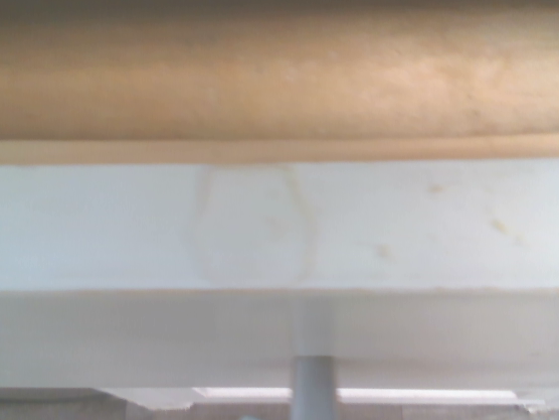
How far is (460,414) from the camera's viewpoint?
840 millimetres

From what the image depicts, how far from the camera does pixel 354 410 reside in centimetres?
84.7

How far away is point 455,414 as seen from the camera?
840 mm

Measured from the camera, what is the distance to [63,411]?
85.9 centimetres

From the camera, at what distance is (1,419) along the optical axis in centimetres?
85.9

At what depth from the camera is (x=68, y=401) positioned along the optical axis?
86.4 centimetres

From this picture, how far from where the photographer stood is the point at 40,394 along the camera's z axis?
0.861 m
